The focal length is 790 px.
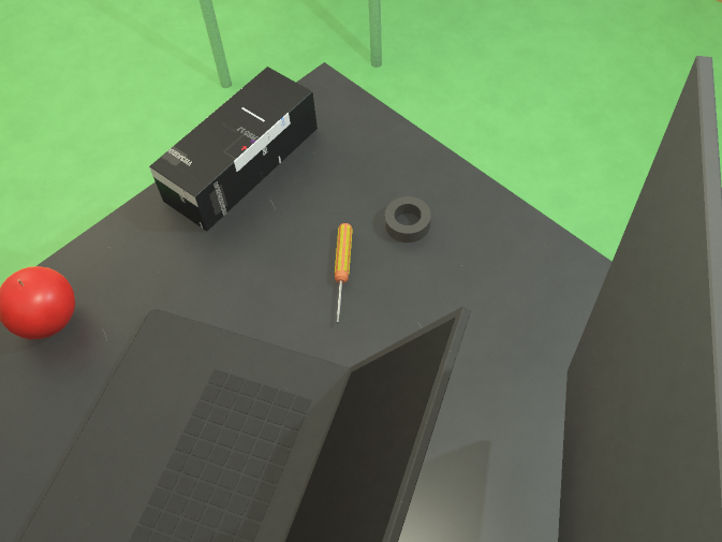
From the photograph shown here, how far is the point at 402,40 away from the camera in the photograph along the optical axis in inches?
79.72

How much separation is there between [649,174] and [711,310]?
0.579ft

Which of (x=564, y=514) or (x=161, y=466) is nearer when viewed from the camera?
(x=564, y=514)

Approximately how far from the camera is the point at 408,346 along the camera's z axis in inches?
28.26

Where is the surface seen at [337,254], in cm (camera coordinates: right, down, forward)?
(-2.7, -1.9, 91.4)

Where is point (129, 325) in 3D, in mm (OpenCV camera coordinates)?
(-260, 61, 890)

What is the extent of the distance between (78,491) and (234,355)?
20.0 centimetres

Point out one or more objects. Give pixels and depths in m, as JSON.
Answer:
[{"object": "box", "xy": [235, 147], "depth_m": 0.934}, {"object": "screwdriver", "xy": [342, 259], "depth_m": 0.907}]

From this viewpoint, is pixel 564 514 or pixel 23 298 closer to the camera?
pixel 564 514

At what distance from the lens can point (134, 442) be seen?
80.3 cm

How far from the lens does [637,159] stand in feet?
5.848

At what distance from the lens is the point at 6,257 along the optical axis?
1709 millimetres

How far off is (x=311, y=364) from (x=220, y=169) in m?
0.256

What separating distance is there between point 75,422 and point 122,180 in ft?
3.525

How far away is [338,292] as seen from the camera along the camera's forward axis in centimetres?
90.2

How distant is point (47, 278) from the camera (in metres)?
0.848

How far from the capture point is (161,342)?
863 millimetres

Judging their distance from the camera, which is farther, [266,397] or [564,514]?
[266,397]
